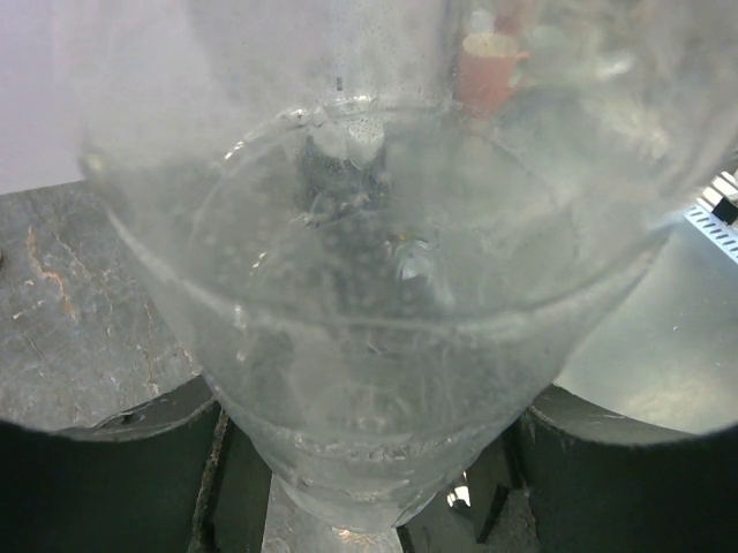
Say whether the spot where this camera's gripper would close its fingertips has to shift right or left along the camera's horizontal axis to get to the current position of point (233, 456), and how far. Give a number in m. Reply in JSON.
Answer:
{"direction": "left", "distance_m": 0.026}

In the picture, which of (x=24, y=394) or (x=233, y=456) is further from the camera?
(x=24, y=394)

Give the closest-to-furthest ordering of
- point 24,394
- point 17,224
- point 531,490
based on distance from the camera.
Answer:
1. point 531,490
2. point 24,394
3. point 17,224

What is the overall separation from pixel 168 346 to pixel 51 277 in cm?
18.8

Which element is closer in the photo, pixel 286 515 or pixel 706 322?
pixel 286 515

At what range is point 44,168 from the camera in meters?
0.63

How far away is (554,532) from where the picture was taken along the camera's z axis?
6.9 cm

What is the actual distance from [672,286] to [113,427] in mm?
575

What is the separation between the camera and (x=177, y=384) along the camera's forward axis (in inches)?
16.90

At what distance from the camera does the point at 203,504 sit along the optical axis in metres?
0.07

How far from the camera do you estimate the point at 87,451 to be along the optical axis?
4.6cm

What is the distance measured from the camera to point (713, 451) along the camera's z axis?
3.9 cm

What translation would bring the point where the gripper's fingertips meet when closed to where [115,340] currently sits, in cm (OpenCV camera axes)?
(-26.5, 4.6, 31.1)

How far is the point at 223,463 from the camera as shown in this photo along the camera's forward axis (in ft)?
0.28

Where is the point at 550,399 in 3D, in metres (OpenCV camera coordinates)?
(0.034, 0.024, 0.088)

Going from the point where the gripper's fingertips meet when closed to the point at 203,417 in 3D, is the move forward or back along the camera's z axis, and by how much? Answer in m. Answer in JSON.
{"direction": "back", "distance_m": 0.071}

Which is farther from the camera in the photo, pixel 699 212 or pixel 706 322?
pixel 699 212

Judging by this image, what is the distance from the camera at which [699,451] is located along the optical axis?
0.04 m

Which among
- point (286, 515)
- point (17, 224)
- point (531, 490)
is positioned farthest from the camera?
point (17, 224)

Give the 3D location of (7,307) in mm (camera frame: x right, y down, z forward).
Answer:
(-401, 32, 488)

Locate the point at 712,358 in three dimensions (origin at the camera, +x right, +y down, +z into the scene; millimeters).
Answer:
(335, 80, 445)

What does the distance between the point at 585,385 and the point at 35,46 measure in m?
0.72

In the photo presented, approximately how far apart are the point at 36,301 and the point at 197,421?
0.54 metres

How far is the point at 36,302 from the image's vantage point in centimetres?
49.2

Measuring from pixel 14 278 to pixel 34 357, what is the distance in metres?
0.13

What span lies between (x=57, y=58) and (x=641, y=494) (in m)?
0.72

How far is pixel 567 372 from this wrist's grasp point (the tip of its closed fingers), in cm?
34.7
